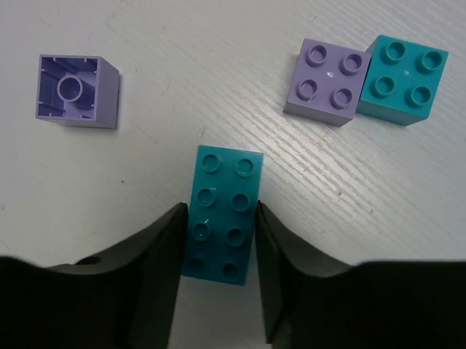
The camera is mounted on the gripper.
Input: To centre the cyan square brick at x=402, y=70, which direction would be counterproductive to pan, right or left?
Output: left
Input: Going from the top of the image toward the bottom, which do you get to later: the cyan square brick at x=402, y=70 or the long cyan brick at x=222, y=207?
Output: the long cyan brick
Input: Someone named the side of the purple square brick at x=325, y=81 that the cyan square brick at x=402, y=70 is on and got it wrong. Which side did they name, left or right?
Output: left
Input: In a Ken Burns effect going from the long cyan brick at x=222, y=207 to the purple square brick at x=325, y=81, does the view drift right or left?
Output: right
